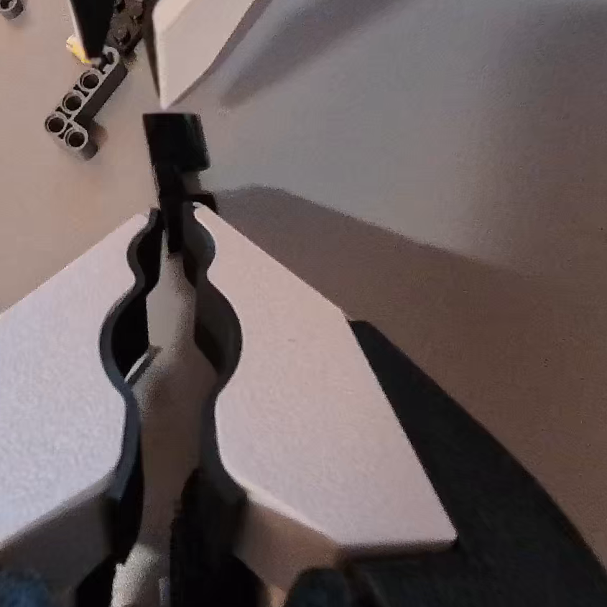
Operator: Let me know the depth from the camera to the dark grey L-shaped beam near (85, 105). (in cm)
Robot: In camera coordinates, the dark grey L-shaped beam near (85, 105) has a depth of 15.3cm.
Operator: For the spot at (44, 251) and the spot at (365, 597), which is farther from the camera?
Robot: Seen from the camera, of the spot at (44, 251) and the spot at (365, 597) the further one is the spot at (44, 251).
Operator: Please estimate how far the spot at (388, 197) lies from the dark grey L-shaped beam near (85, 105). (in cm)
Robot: The 3D distance between the spot at (388, 197) and the dark grey L-shaped beam near (85, 105) comes to 8.8cm.
